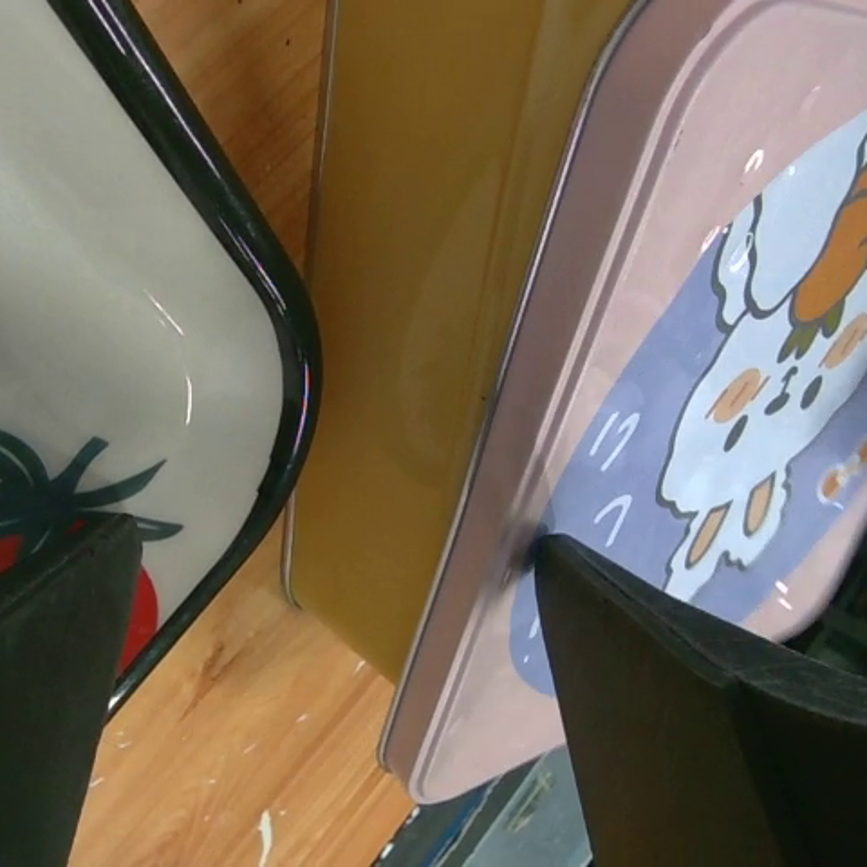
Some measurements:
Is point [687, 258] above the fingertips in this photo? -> yes
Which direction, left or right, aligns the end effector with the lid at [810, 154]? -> right
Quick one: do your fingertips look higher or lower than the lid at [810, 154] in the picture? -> lower
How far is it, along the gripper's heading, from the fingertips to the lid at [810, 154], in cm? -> 3.7
